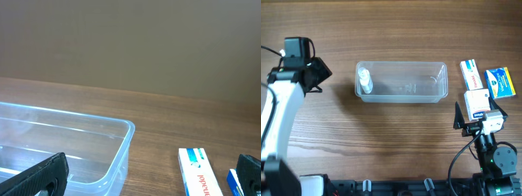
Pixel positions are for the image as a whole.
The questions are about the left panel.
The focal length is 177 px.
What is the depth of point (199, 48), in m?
0.56
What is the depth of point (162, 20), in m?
0.53
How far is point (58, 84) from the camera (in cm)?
66.6
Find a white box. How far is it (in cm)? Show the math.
Pixel: (199, 173)
Opposite edges: (182, 176), (211, 169)
Size in the image = sqrt((211 - 182)**2 + (176 - 169)**2) = 30 px
True size ~ 5.3 cm
Depth = focal length * true size / size in the image = 177 * 5.3 / 30 = 31.3 cm
